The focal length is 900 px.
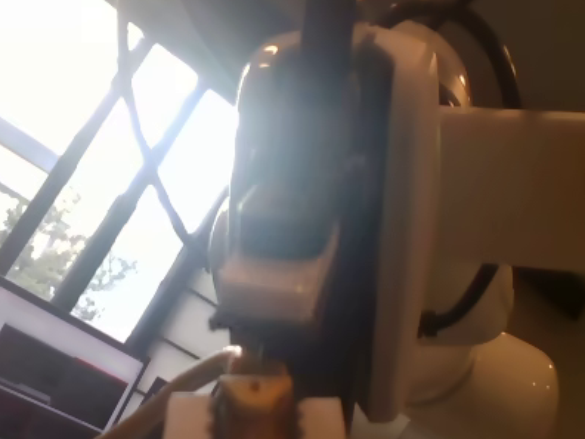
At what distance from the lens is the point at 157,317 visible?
12.174ft

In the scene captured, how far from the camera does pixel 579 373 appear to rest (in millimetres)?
3239

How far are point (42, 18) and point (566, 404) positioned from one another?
2.31m

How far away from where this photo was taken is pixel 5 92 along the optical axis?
10.565 feet

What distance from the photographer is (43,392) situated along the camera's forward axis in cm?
209.6

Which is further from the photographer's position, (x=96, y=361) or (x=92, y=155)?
(x=92, y=155)

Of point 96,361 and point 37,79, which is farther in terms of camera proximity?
point 37,79

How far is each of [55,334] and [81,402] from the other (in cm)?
19.0

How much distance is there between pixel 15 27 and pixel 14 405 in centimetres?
160.8

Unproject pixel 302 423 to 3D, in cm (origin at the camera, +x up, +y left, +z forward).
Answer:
(-2.9, -0.1, 12.7)

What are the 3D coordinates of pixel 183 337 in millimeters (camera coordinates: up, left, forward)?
(-498, 457, 3787)

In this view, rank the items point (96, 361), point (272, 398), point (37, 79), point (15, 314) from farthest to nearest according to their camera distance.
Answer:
point (37, 79) > point (96, 361) > point (15, 314) > point (272, 398)

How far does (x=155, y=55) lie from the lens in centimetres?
365.2

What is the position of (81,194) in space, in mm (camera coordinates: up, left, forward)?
(97, 810, 3451)

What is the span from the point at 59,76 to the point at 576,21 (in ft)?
6.07

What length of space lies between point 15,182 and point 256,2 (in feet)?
3.81

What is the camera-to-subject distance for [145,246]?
12.024 ft

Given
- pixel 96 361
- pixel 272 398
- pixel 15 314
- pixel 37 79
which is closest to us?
pixel 272 398

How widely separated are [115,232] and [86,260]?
0.16 metres

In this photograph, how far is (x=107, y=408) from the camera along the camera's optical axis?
2.20 meters

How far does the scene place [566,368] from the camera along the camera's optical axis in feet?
10.85

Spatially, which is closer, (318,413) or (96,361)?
(318,413)

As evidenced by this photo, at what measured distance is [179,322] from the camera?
12.363 feet
